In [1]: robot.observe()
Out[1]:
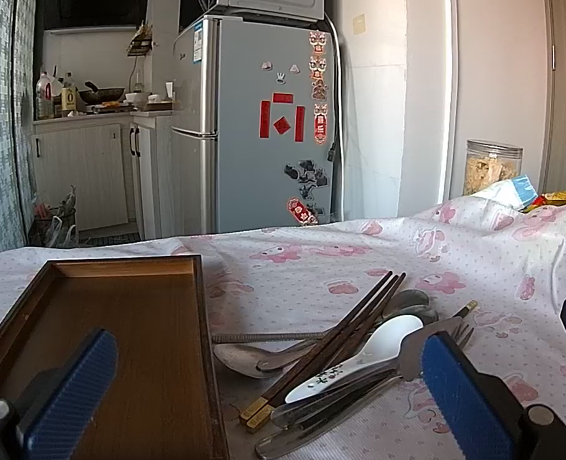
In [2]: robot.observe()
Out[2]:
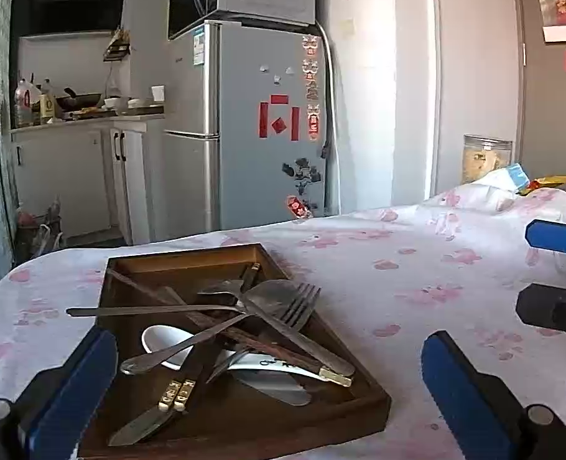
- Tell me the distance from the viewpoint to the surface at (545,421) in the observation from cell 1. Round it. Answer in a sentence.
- It's about 0.06 m away.
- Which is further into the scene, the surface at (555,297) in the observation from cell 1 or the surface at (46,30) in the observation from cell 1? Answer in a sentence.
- The farther one is the surface at (46,30) in the observation from cell 1.
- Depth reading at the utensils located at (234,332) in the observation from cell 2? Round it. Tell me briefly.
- Roughly 0.26 m.
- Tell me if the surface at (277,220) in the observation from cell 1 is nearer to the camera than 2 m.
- yes
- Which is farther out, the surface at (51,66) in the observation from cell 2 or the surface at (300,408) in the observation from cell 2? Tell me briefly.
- The surface at (51,66) in the observation from cell 2.
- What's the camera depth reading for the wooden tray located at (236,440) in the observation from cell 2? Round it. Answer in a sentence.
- It's 0.17 m away.
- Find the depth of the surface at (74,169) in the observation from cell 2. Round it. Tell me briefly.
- 1.89 m or so.
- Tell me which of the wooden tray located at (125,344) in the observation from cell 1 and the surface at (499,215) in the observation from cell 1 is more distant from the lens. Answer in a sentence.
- The surface at (499,215) in the observation from cell 1 is the farther one.
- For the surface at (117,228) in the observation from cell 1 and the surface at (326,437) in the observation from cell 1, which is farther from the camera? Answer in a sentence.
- The surface at (117,228) in the observation from cell 1 lies farther out.
